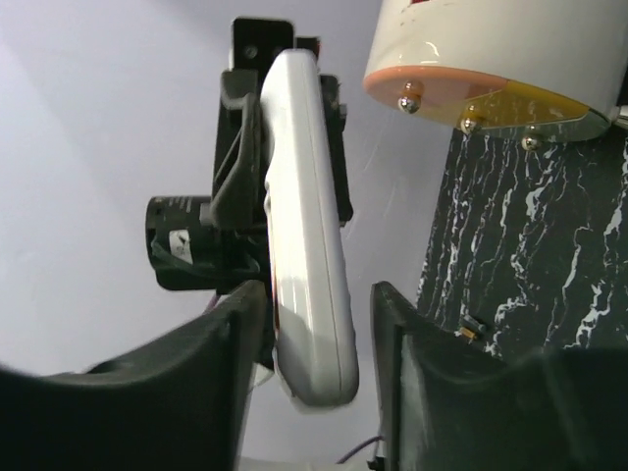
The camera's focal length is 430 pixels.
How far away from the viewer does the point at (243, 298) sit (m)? 0.126 m
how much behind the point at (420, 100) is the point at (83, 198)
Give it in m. 0.282 m
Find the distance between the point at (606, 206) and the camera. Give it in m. 0.412 m
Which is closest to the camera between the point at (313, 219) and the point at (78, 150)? the point at (313, 219)
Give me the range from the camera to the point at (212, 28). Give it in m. 0.688 m
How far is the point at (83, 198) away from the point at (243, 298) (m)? 0.672 m
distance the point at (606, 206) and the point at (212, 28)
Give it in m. 0.613 m
